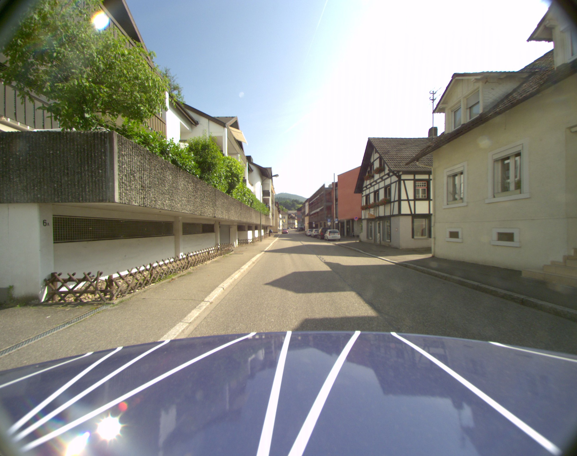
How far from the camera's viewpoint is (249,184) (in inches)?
1202

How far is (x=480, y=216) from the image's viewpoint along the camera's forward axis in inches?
301

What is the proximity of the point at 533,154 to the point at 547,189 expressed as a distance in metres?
1.13

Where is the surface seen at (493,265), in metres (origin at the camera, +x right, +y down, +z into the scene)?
(7.19, 1.26, 7.14)

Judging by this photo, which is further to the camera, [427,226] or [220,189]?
[427,226]

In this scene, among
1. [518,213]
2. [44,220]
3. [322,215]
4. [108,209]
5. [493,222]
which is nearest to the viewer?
[108,209]

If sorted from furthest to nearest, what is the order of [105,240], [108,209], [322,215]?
[322,215]
[105,240]
[108,209]

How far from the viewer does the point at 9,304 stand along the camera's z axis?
379 cm

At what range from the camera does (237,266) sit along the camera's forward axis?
29.0ft

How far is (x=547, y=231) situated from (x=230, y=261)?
1093 cm

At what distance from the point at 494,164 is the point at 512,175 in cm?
67

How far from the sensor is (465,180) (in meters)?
8.28

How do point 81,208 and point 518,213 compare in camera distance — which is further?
point 518,213

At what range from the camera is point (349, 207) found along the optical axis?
3211 cm

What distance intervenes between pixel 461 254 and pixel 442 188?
3.18 m

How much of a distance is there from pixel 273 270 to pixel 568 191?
8.82 metres

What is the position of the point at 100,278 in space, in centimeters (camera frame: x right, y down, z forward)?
(-498, 128, 533)

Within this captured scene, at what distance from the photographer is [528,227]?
6054 millimetres

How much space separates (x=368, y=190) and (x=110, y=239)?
19368 millimetres

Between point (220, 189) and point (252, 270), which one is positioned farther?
point (220, 189)

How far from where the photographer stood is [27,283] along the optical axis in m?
3.80

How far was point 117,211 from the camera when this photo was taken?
386cm

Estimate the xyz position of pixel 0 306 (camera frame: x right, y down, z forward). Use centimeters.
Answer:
(-537, 142, 376)
